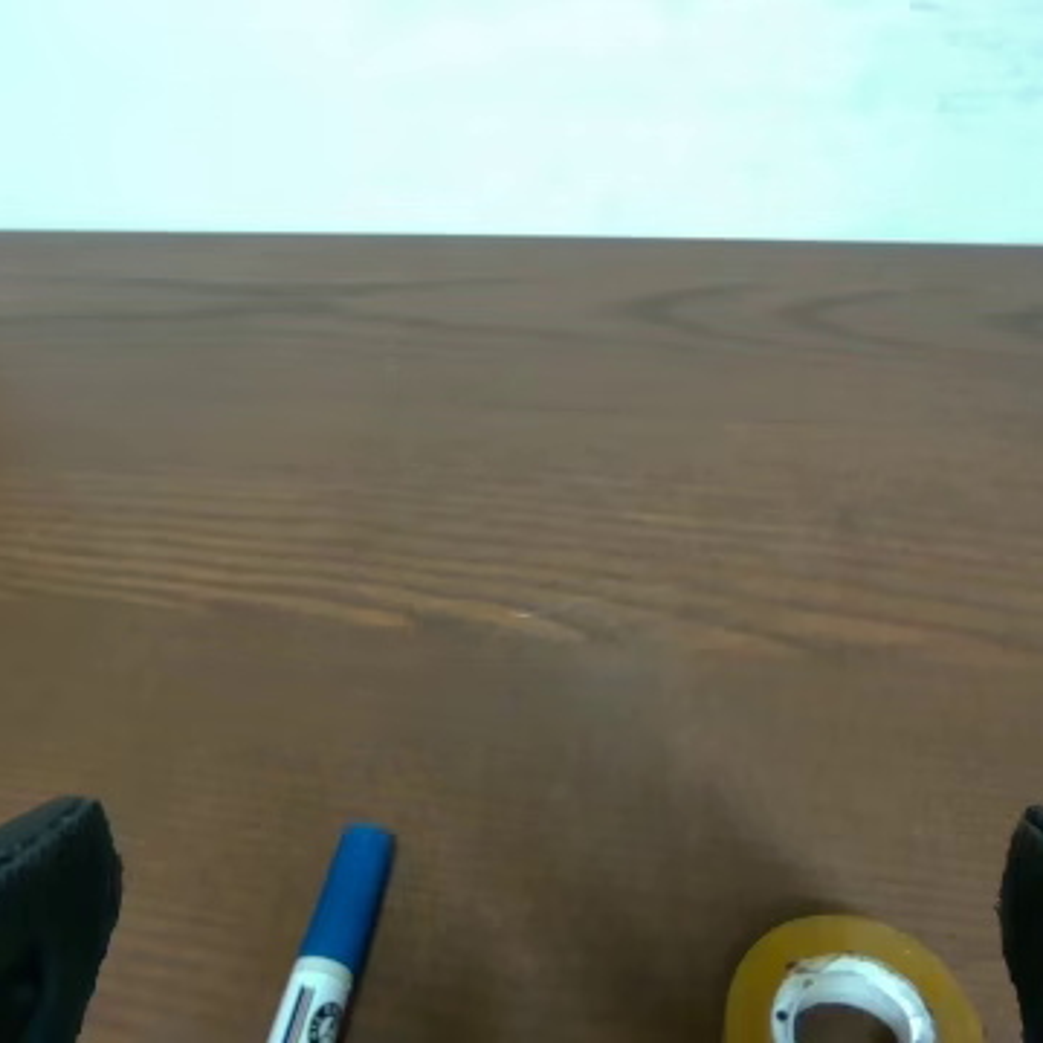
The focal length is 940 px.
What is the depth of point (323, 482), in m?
0.404
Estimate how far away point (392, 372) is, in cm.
47.2
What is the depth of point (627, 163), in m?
0.553
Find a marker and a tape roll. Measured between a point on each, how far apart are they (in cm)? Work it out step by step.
Marker: at (337, 943), depth: about 23.2 cm
Tape roll: at (844, 960), depth: about 21.8 cm
Difference in the image plane: about 12.1 cm
Depth difference = 23.2 - 21.8 = 1.4 cm
Distance = sqrt(difference in the image plane^2 + depth difference^2) = sqrt(12.1^2 + 1.4^2) = 12.2 cm
